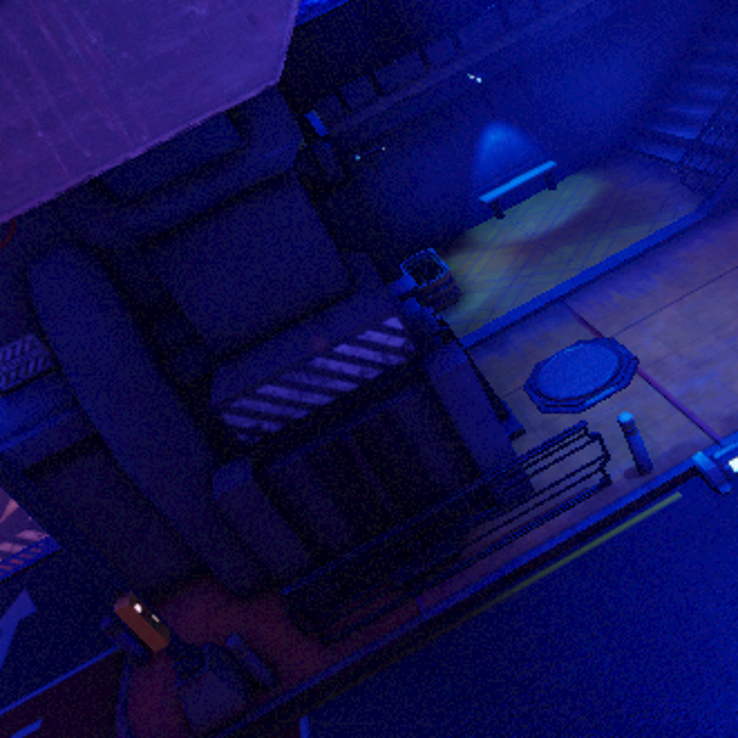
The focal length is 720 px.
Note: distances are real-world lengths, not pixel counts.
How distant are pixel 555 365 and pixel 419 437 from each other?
415cm

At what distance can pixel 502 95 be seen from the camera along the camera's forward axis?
19.6 meters

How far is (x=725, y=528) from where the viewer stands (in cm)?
908

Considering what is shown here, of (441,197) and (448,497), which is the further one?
(441,197)

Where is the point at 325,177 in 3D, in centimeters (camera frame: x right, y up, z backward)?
(-78, 391, -1458)

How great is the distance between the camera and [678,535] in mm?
9390

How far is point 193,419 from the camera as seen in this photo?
1175 centimetres

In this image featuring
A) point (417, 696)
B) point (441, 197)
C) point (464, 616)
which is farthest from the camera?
point (441, 197)

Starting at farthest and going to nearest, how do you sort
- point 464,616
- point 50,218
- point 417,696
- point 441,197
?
point 441,197 → point 50,218 → point 464,616 → point 417,696

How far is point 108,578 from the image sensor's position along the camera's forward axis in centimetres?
979

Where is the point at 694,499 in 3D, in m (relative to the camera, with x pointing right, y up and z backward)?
(4.65, -1.85, -9.70)

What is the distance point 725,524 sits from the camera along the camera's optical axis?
9.14 m

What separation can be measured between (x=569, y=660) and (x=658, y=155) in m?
14.8

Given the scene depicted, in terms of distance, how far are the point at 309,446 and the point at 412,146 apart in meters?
12.2

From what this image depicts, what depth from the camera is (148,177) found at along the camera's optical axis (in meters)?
8.82

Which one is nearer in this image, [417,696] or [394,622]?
[417,696]

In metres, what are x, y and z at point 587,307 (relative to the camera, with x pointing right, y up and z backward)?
(4.72, 1.33, -14.73)

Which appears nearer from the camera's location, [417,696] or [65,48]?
[65,48]

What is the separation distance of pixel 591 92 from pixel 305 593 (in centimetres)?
1653

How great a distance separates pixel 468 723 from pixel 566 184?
1593 centimetres

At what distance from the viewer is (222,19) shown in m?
5.94

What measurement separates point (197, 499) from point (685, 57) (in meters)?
18.5

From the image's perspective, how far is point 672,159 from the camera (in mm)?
18053
